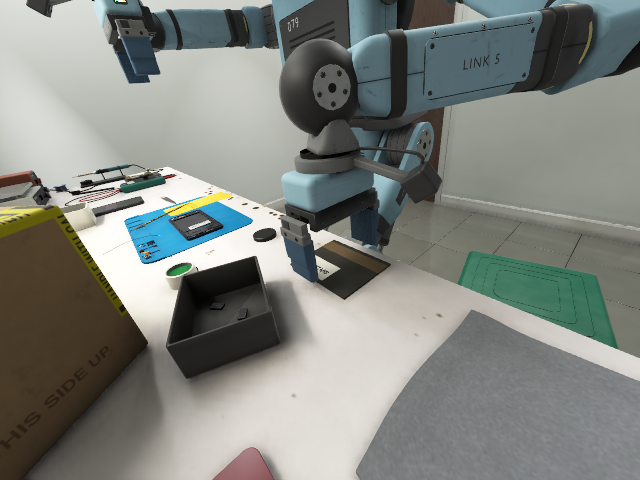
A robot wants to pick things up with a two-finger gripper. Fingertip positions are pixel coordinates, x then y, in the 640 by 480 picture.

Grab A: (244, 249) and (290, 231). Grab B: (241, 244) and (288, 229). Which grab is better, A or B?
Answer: B

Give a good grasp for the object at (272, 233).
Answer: [[247, 240], [282, 232]]

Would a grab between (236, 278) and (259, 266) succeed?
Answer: No

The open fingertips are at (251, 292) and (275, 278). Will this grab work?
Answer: Yes

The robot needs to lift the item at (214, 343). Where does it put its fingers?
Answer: [[250, 314], [287, 297]]

